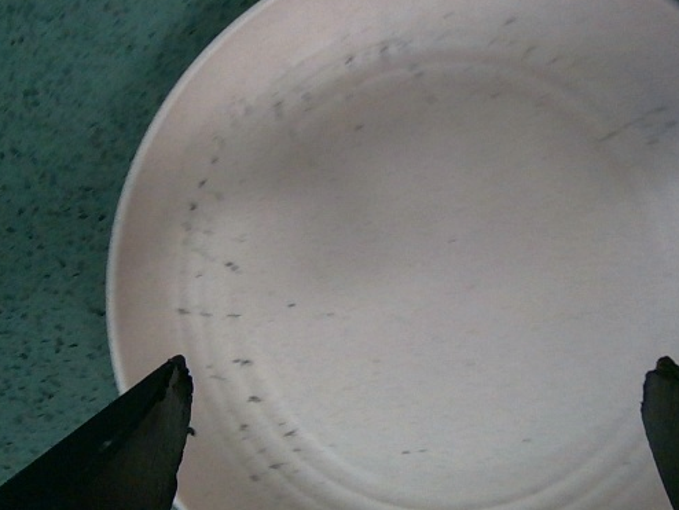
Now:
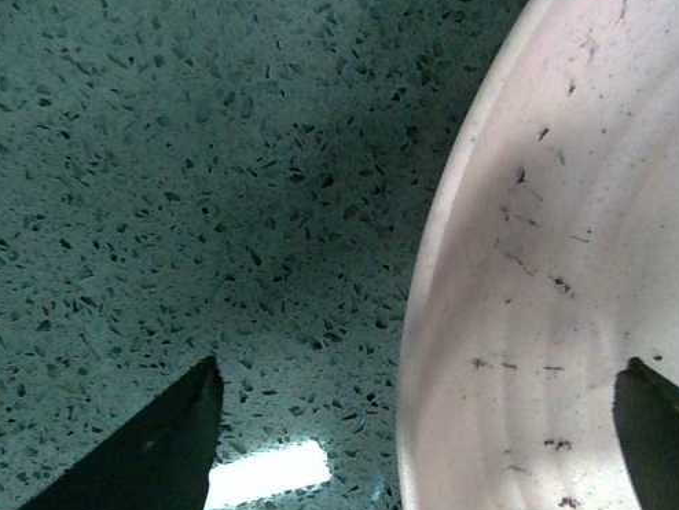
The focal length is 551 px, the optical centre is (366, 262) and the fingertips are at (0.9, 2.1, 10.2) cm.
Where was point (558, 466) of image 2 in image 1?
[244, 376]
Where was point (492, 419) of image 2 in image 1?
[197, 346]
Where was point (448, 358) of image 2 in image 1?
[156, 306]
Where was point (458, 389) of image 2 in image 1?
[168, 325]
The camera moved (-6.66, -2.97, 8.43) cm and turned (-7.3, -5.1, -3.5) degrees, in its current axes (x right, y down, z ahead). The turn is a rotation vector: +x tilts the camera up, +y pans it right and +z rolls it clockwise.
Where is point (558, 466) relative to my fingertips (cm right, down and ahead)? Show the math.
Match in image 1: (244, 376)
Lens distortion: small
With the camera's turn undone = (244, 376) rotated by (7.3, 5.1, 3.5) degrees = (292, 297)
Disparity in x = 292 − 558 = -266 px
Pixels from centre = 292 − 366 = -74 px
Depth = (focal length × move right − pixels from centre × move ahead) ÷ disparity = (551 × (-6.66) − (-74) × 8.43) ÷ (-266) = (-3669.66 − (-623.82)) ÷ (-266) = -3045.84 ÷ (-266) = 11.5 cm
Right of the camera = (x − centre x) × depth ÷ focal length = (558 − 366) × 11.5 ÷ 551 = 4.0 cm
Down from the camera = (y − centre y) × depth ÷ focal length = (466 − 262) × 11.5 ÷ 551 = 4.3 cm
From the fingertips = (right, down, depth) − fingertips = (4.0, 4.3, 11.5) − (0.9, 2.1, 10.2) = (3.1, 2.2, 1.3) cm
Between the fingers? no
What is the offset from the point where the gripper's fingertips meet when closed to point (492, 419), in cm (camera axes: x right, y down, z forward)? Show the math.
Match in image 1: (197, 346)
Lens distortion: small
With the camera's turn undone = (197, 346) rotated by (7.3, 5.1, 3.5) degrees = (248, 265)
Disparity in x = 248 − 492 = -244 px
Pixels from centre = 248 − 366 = -118 px
Depth = (focal length × move right − pixels from centre × move ahead) ÷ disparity = (551 × (-6.66) − (-118) × 8.43) ÷ (-244) = (-3669.66 − (-994.74)) ÷ (-244) = -2674.92 ÷ (-244) = 11.0 cm
Right of the camera = (x − centre x) × depth ÷ focal length = (492 − 366) × 11.0 ÷ 551 = 2.5 cm
Down from the camera = (y − centre y) × depth ÷ focal length = (419 − 262) × 11.0 ÷ 551 = 3.1 cm
From the fingertips = (right, down, depth) − fingertips = (2.5, 3.1, 11.0) − (0.9, 2.1, 10.2) = (1.6, 1.0, 0.8) cm
Between the fingers? maybe
